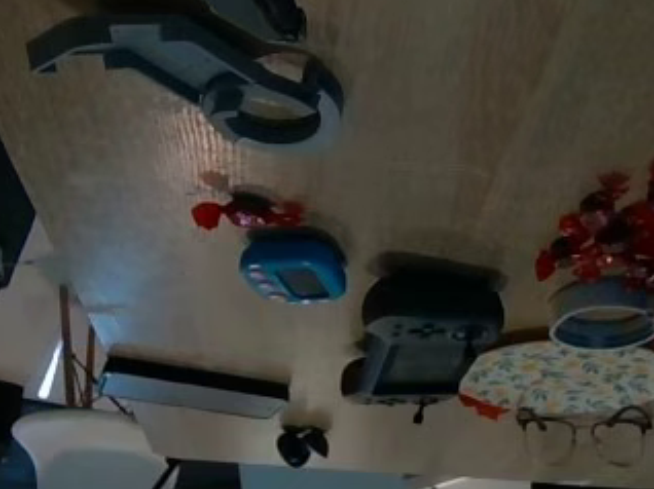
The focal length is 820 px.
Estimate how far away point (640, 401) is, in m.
0.720
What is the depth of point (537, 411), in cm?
74.0
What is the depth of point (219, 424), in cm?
80.8
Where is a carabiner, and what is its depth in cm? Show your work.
Position in the image: (192, 72)
Opposite edges: (61, 22), (337, 117)
Size in pixels = sqrt((337 - 61)^2 + (117 - 22)^2) = 292 px
True size ≈ 12.1 cm
Distance from the camera = focal length * true size / size in pixels = 820 * 12.1 / 292 = 34.0 cm
